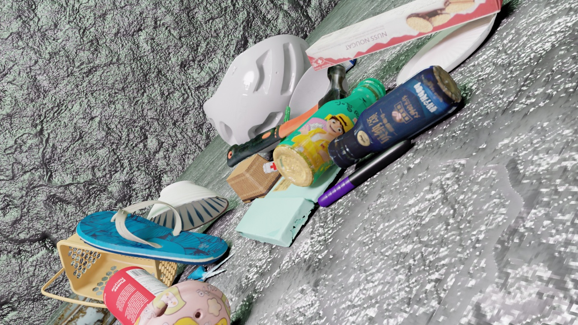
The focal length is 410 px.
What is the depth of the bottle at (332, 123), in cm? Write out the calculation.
Opposite edges: (281, 175), (380, 81)
Physical size ≈ 19.2 cm
Size in the image = sqrt((380 - 281)^2 + (175 - 81)^2) = 137 px
Depth = focal length * physical size / size in the image = 410 * 19.2 / 137 = 57.5 cm
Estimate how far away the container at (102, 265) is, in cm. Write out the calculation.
Opposite edges: (57, 245), (174, 279)
Physical size ≈ 21.6 cm
Size in the image = sqrt((174 - 57)^2 + (279 - 245)^2) = 122 px
Depth = focal length * physical size / size in the image = 410 * 21.6 / 122 = 72.6 cm
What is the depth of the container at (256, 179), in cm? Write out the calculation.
Opposite edges: (268, 161), (236, 193)
Physical size ≈ 8.6 cm
Size in the image = sqrt((268 - 236)^2 + (193 - 161)^2) = 45 px
Depth = focal length * physical size / size in the image = 410 * 8.6 / 45 = 78.4 cm
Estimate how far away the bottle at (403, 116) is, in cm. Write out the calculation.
Opposite edges: (331, 159), (454, 80)
Physical size ≈ 16.7 cm
Size in the image = sqrt((454 - 331)^2 + (159 - 80)^2) = 146 px
Depth = focal length * physical size / size in the image = 410 * 16.7 / 146 = 46.9 cm
